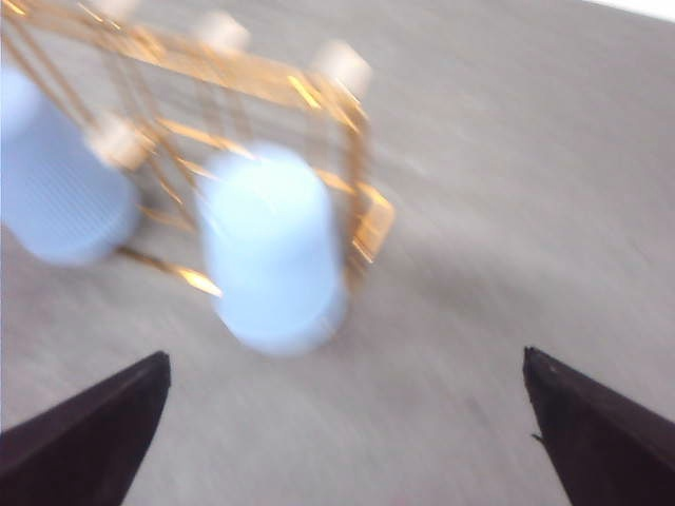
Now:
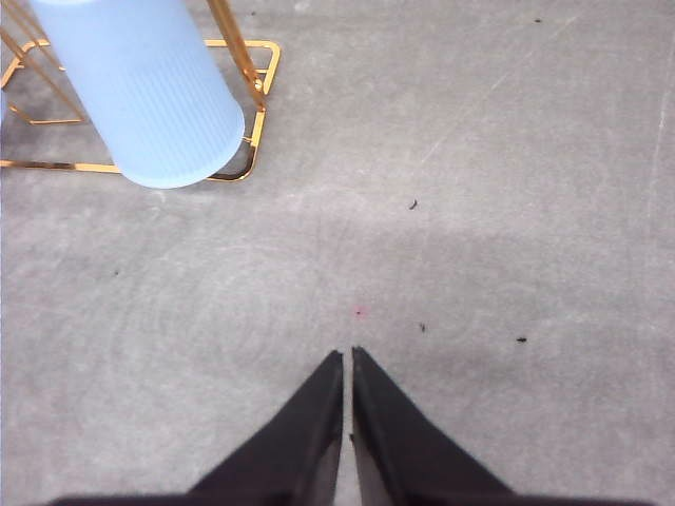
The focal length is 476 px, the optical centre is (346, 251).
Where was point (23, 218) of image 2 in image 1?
[114, 308]
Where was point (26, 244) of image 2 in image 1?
[112, 337]
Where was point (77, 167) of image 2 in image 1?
[175, 269]
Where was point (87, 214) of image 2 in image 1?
[175, 326]
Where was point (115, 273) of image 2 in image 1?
[186, 396]
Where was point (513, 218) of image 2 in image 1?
hidden
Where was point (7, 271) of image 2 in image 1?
[88, 361]
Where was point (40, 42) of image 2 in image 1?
[166, 123]
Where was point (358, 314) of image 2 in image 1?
out of view
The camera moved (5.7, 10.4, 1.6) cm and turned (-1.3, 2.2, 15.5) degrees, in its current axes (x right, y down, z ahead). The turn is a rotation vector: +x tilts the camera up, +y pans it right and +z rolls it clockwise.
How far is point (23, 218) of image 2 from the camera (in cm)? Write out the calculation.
Match in image 1: (114, 308)
Lens distortion: small
With the camera's turn undone = (114, 308) rotated by (1.3, -2.2, -15.5) degrees = (115, 361)
Disparity in y = 361 - 218 = 143 px
Pixels from centre = 361 - 251 = 110 px
Depth = (focal length * move down - pixels from centre * move ahead) / disparity = (476 * 10.4 - 110 * 1.6) / 143 = (4950.4 - 176) / 143 = 4774.4 / 143 = 33.4 cm
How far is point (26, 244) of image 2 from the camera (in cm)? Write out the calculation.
Match in image 1: (112, 337)
Lens distortion: small
With the camera's turn undone = (112, 337) rotated by (1.3, -2.2, -15.5) degrees = (121, 390)
Disparity in y = 390 - 244 = 146 px
Pixels from centre = 390 - 251 = 139 px
Depth = (focal length * move down - pixels from centre * move ahead) / disparity = (476 * 10.4 - 139 * 1.6) / 146 = (4950.4 - 222.4) / 146 = 4728 / 146 = 32.4 cm
